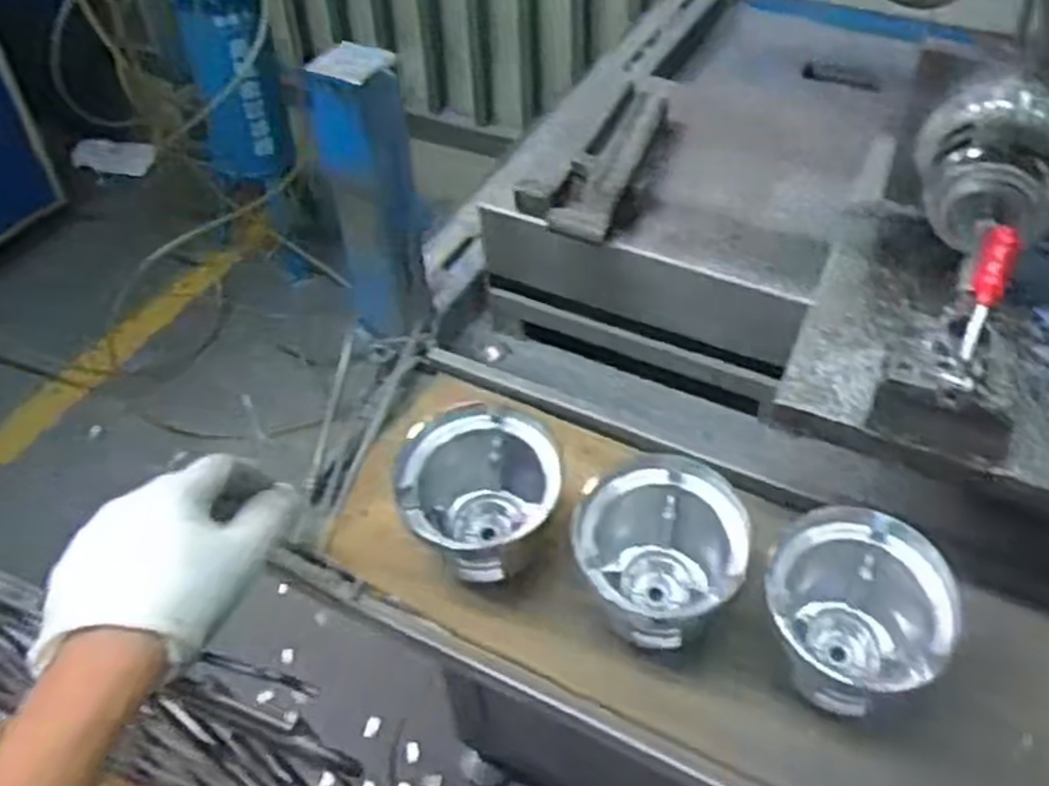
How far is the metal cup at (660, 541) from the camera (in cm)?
49.8
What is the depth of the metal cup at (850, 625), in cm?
46.9
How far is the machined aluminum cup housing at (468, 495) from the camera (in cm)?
52.9
